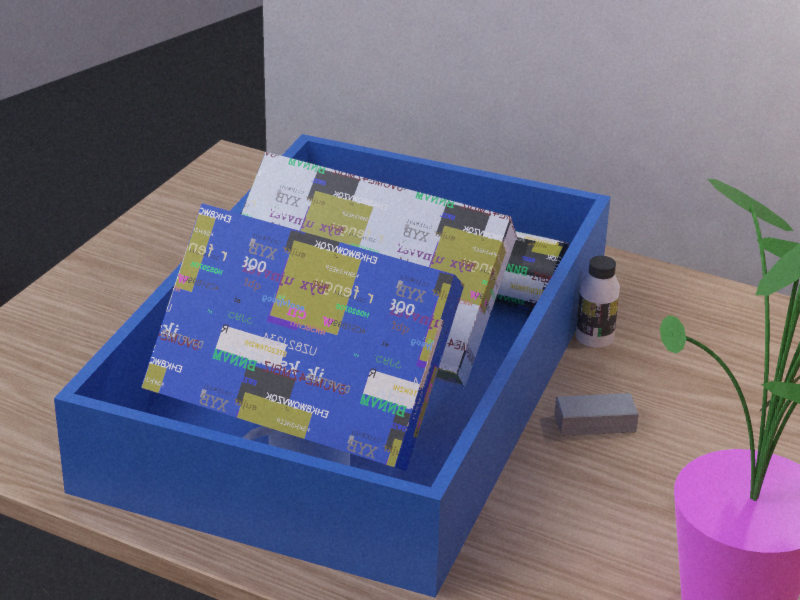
[INFO] depth of the surface at (432, 29): 2.24 m
[INFO] the bottle at (598, 303) range from camera: 1.89 m
[INFO] the block at (596, 414) depth estimate: 1.77 m
[INFO] relative depth the surface at (6, 120) wrt the surface at (387, 575): 2.52 m
[INFO] lens-to-box at (304, 335) distance: 1.60 m
[INFO] the surface at (138, 579) depth value: 2.75 m
[INFO] range to the surface at (727, 40): 2.05 m
[INFO] viewer distance to the surface at (700, 294): 2.02 m
